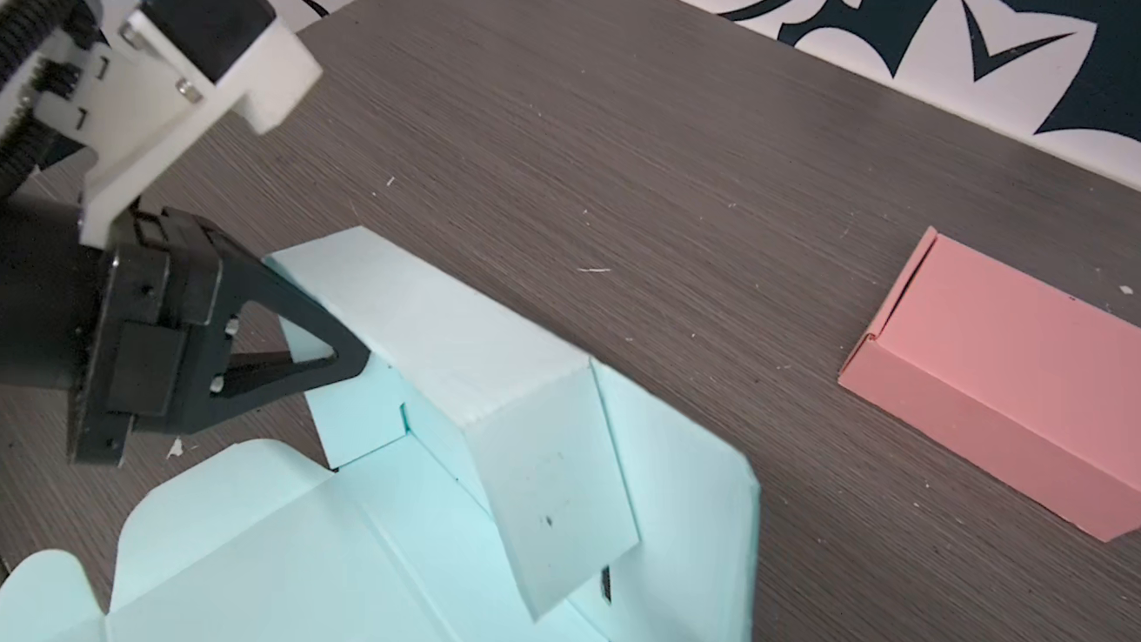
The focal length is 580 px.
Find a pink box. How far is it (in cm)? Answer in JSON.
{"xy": [1060, 396], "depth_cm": 30.1}
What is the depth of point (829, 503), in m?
0.321
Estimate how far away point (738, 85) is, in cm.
53.6
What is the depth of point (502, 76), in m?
0.557
